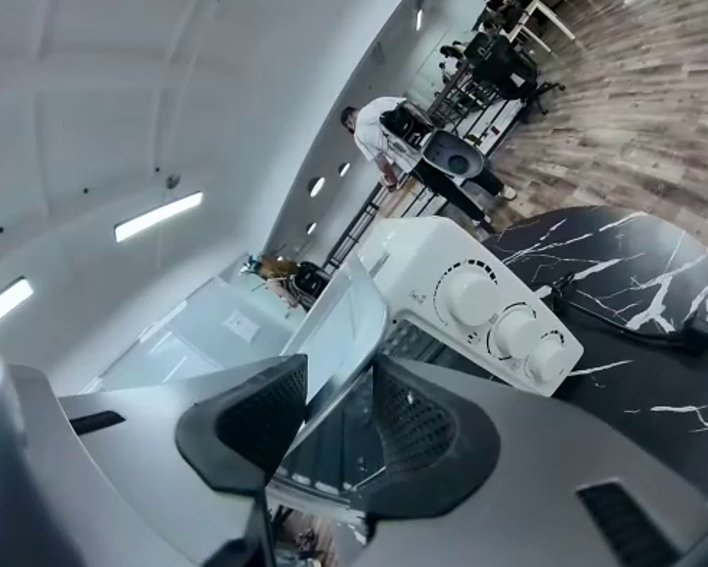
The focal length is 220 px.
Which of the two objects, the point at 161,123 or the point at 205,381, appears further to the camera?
the point at 161,123

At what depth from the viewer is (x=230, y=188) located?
3.253m

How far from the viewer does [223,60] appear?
5.150 feet

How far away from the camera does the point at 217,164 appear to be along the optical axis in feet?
9.398

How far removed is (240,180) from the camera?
321.7 centimetres

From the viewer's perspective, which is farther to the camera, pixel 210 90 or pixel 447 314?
pixel 210 90

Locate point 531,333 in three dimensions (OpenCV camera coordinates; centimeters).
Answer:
(13.8, 4.3, 14.7)

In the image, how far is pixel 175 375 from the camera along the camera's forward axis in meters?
2.088

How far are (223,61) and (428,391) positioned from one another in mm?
3531

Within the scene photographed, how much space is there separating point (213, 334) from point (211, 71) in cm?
348.2

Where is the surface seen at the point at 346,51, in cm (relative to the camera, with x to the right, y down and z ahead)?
(-4.6, -293.3, 186.6)

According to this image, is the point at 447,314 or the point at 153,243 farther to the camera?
the point at 153,243

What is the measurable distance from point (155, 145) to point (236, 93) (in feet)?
4.385

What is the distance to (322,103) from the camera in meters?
2.353

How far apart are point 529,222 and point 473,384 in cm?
48.4

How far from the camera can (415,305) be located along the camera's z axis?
154 millimetres

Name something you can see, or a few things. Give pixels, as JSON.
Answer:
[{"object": "tray", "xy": [350, 316]}]

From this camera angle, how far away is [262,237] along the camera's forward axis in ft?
12.930
